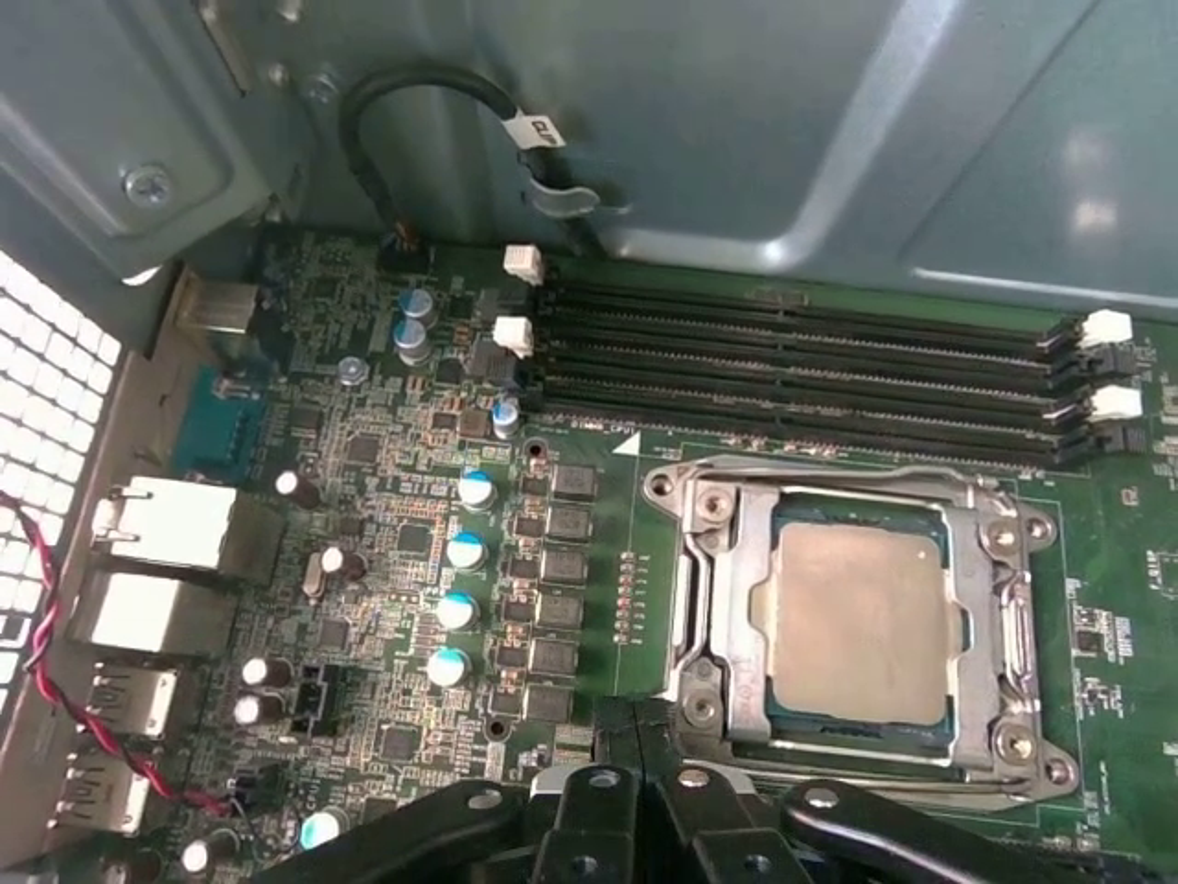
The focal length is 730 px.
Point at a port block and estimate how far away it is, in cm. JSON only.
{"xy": [168, 525], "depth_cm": 14.6}
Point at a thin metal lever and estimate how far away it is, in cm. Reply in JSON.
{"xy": [924, 787], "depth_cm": 16.0}
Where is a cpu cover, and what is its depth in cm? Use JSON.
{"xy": [735, 617], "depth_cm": 16.6}
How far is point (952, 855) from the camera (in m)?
0.088
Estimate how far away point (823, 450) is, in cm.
18.4
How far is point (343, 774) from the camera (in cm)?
16.0
